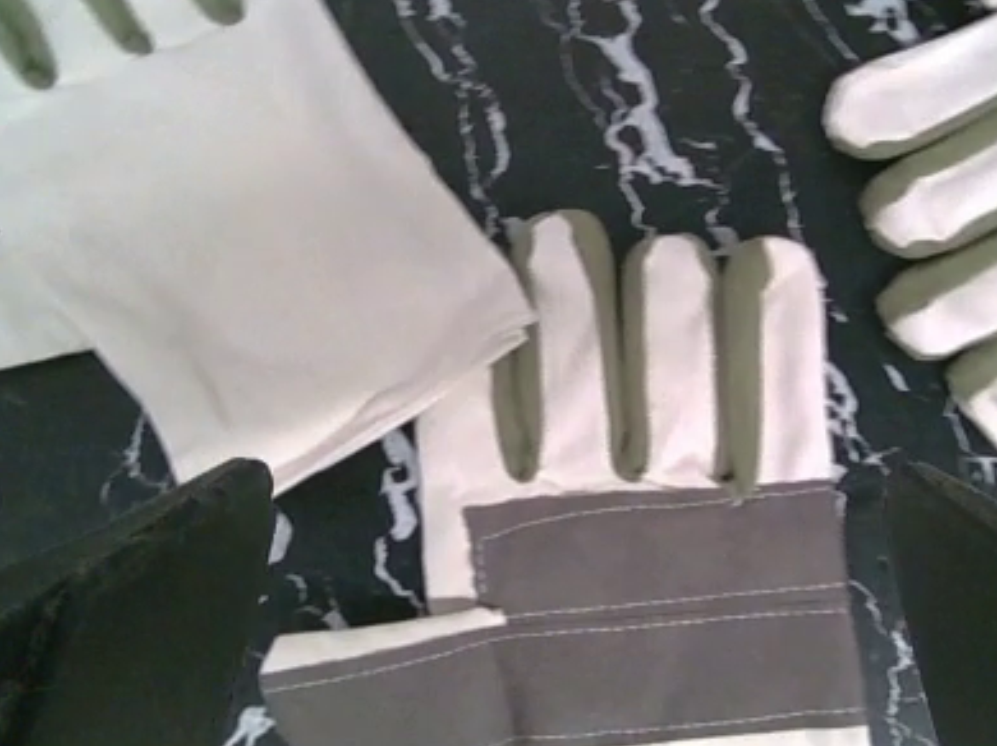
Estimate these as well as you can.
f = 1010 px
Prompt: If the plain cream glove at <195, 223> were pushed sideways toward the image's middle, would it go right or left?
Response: right

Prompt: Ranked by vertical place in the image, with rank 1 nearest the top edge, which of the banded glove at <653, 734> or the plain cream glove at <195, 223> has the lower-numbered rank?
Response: the plain cream glove

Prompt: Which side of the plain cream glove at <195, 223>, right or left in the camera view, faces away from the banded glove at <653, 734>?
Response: left

